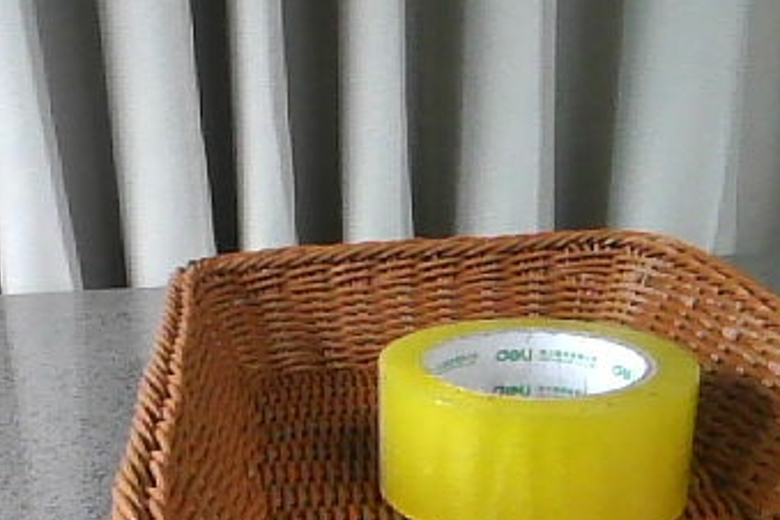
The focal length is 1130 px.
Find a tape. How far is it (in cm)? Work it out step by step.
Position in the image: (532, 431)
Edge pixels: (380, 426), (690, 439)
Apparent size = √((690 - 380)² + (439 - 426)²) = 310 px
Physical size ≈ 10.5 cm
Depth = focal length × physical size / apparent size = 1130 × 10.5 / 310 = 38.3 cm
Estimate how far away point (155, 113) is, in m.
0.734
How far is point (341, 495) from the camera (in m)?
0.428
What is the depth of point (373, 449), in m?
0.466
